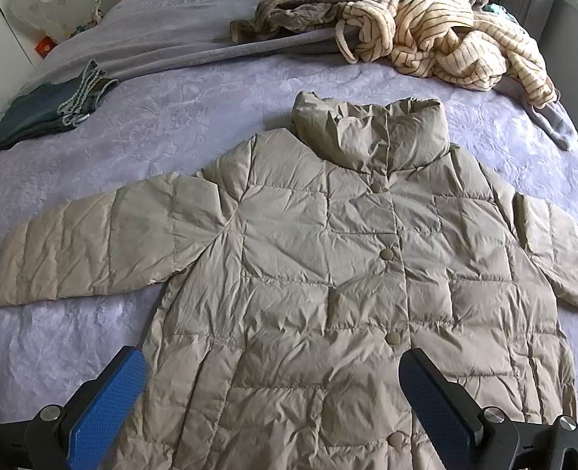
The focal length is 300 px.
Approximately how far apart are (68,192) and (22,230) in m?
0.106

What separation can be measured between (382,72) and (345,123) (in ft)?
0.944

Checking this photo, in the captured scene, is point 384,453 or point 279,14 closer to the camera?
point 384,453

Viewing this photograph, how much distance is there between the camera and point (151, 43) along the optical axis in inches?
23.99

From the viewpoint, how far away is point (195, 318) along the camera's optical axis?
30.0 centimetres

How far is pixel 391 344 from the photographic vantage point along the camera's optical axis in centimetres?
26.8

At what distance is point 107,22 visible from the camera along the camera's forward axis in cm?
76.7

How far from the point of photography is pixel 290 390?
24.9 cm

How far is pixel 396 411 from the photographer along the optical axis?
22.6 centimetres

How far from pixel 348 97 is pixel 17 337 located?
0.670 meters

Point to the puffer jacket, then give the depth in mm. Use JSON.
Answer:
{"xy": [316, 319], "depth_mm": 289}

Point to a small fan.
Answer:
[41,0]

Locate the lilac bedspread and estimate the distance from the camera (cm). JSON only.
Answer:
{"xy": [81, 334], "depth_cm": 30.4}

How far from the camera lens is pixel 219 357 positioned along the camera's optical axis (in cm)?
27.3

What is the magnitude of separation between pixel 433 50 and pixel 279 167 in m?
0.472

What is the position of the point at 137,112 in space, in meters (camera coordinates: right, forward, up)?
(-0.289, 0.506, 0.245)

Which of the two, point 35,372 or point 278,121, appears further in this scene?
point 278,121

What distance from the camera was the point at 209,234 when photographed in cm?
34.5

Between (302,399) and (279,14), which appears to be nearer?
(302,399)

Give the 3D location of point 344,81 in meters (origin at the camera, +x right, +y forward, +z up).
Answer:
(0.111, 0.530, 0.297)
